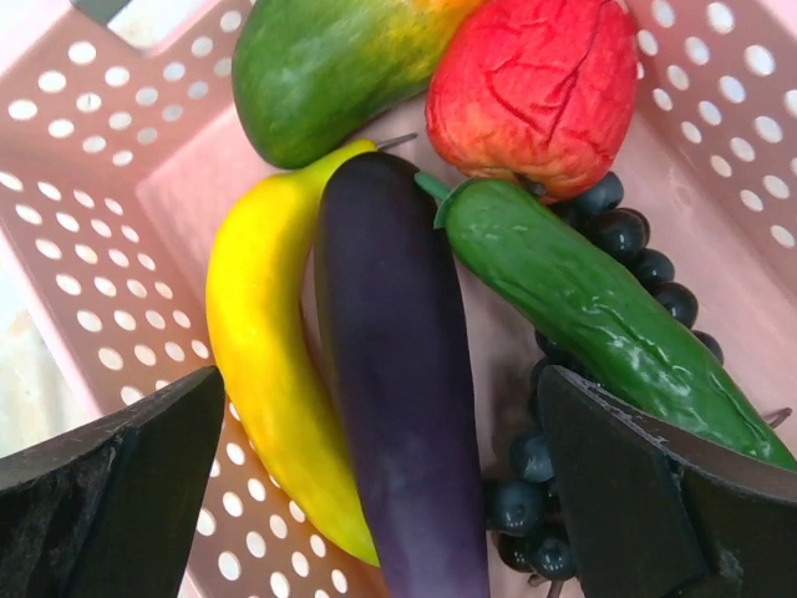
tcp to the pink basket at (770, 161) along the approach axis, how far 5.0 centimeters forward.
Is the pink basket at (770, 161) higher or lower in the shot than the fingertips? Higher.
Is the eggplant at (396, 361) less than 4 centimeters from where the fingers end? yes
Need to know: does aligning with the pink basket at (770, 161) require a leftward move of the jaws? no
